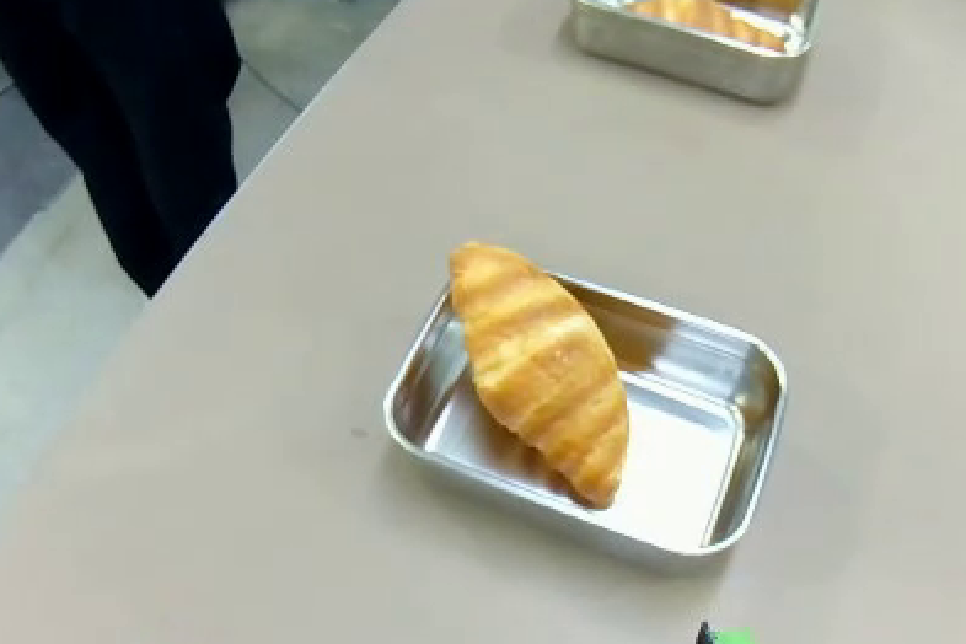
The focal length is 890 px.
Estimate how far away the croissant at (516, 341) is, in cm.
44.9
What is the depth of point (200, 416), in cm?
50.3
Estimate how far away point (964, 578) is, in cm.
41.9
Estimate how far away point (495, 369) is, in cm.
42.9
